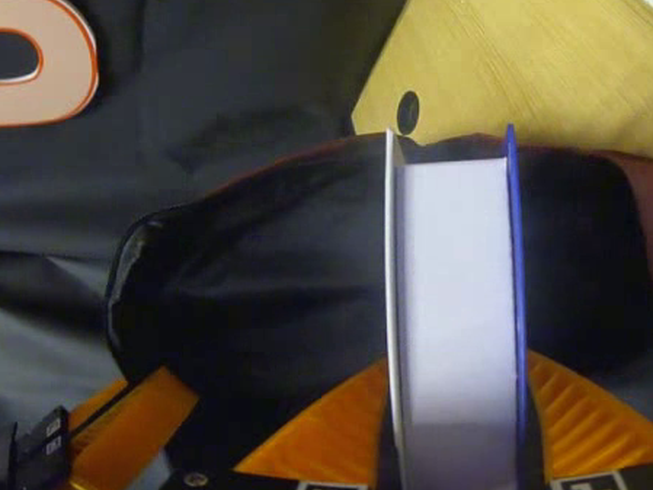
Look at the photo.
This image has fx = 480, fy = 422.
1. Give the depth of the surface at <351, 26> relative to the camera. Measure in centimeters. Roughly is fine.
Approximately 52cm
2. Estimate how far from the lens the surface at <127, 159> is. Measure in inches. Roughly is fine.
Approximately 25in
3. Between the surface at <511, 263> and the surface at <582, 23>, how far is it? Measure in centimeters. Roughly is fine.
Approximately 26cm
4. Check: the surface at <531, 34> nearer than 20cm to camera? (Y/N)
N
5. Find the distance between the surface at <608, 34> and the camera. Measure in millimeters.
Approximately 239mm
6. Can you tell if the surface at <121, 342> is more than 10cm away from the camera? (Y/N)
Y
